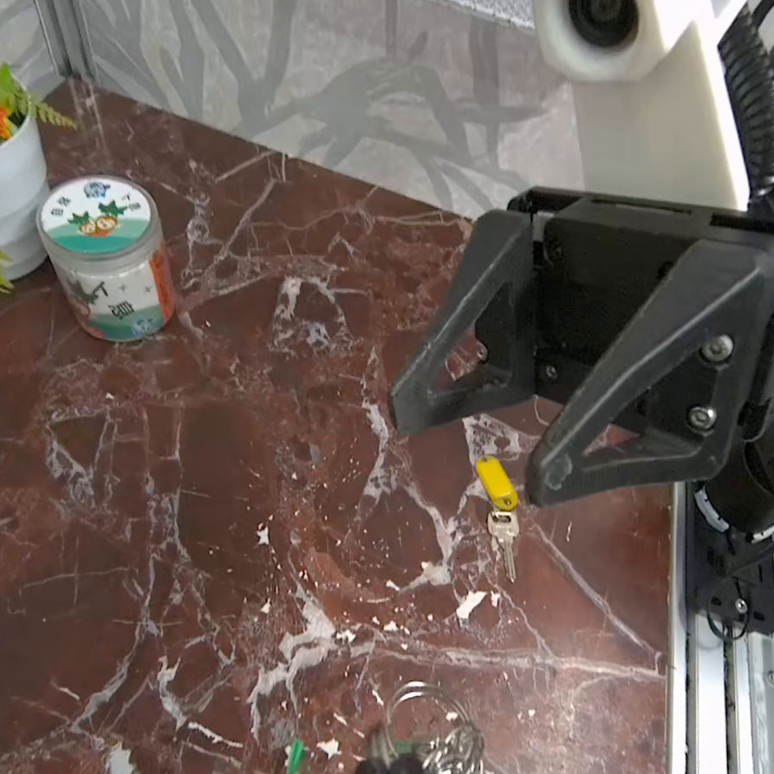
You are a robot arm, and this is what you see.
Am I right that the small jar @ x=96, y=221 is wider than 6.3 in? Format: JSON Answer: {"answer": false}
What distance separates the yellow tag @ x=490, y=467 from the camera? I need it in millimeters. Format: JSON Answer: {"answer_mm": 485}
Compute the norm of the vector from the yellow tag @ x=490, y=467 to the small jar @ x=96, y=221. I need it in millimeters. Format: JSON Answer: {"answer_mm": 349}
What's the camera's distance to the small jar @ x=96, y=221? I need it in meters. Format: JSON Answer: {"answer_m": 0.431}
